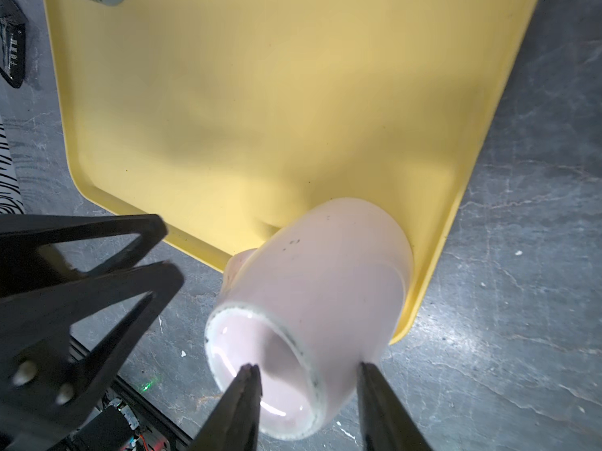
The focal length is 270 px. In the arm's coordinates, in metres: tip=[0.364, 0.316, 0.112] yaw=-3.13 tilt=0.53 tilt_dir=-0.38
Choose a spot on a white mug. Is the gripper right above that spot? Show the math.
White mug: at (304, 317)
Going straight down, the gripper lands at: (304, 377)
Gap right in the image ~ 0.000 m
Gap up in the image ~ 0.023 m
Image right, in the arm's axes = (cos(yaw), sin(yaw)) = (cos(-3.13), sin(-3.13)) = (-1.000, -0.012)
Image up, in the arm's axes = (-sin(yaw), cos(yaw)) = (0.012, -1.000)
Move = gap right * image right + gap up * image up = 0.000 * (-1.000, -0.012) + 0.023 * (0.012, -1.000) = (0.000, -0.023) m
Target = tip + move = (0.364, 0.316) + (0.000, -0.023) = (0.364, 0.293) m
Distance to move = sqrt(0.000**2 + (-0.023)**2) = 0.023 m
Lined up (within 0.02 m)? 0.023 >= 0.02, so no
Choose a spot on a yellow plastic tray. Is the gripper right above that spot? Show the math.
Yellow plastic tray: at (248, 103)
Going straight down, the gripper lands at: (304, 377)
Gap right in the image ~ -0.096 m
Gap up in the image ~ 0.099 m
Image right, in the arm's axes = (cos(yaw), sin(yaw)) = (cos(-3.13), sin(-3.13)) = (-1.000, -0.012)
Image up, in the arm's axes = (-sin(yaw), cos(yaw)) = (0.012, -1.000)
Move = gap right * image right + gap up * image up = -0.096 * (-1.000, -0.012) + 0.099 * (0.012, -1.000) = (0.097, -0.098) m
Target = tip + move = (0.364, 0.316) + (0.097, -0.098) = (0.461, 0.218) m
Distance to move = sqrt(0.097**2 + (-0.098)**2) = 0.138 m
Lined up (within 0.02 m)? 0.138 >= 0.02, so no
